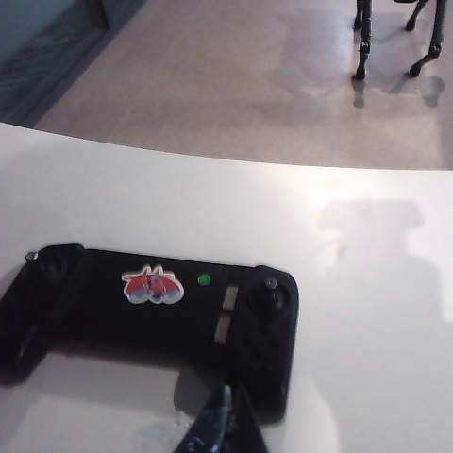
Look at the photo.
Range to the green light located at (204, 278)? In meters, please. approximately 0.328 m
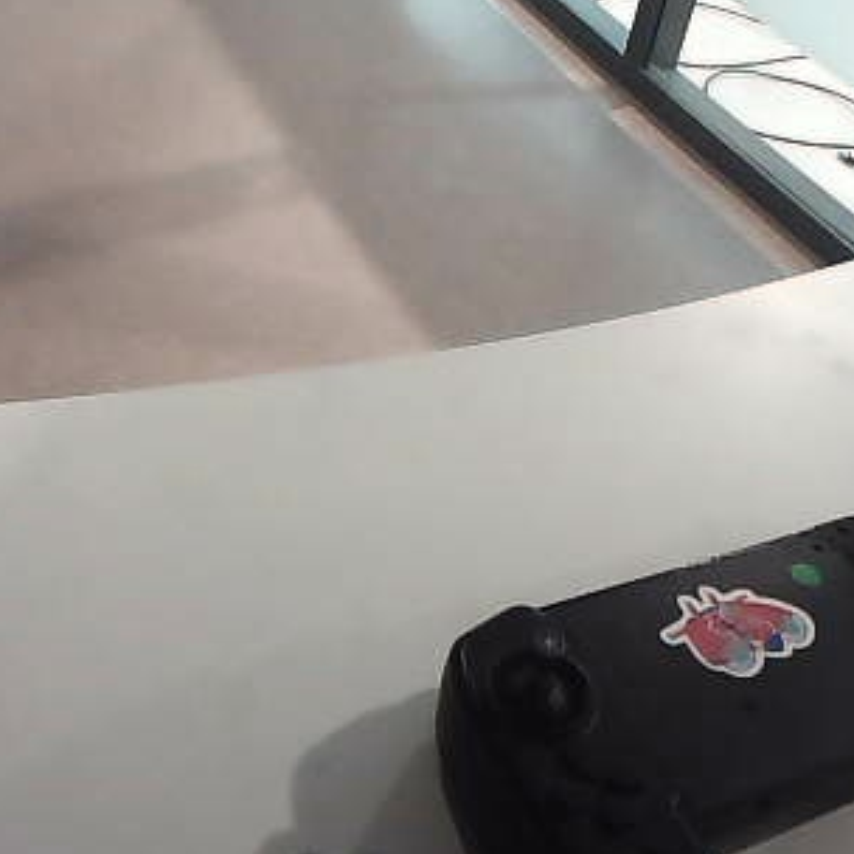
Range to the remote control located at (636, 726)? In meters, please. approximately 0.350 m
